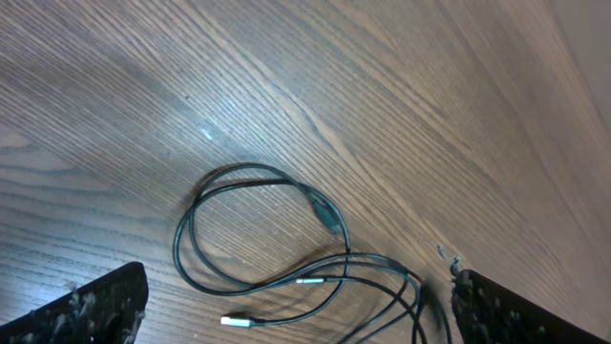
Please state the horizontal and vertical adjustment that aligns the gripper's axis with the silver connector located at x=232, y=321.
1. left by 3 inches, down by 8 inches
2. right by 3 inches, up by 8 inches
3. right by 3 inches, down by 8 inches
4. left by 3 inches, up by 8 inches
1.
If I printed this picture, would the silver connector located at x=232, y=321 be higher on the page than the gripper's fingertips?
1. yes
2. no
2.
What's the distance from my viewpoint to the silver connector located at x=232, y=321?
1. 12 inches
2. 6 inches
1.
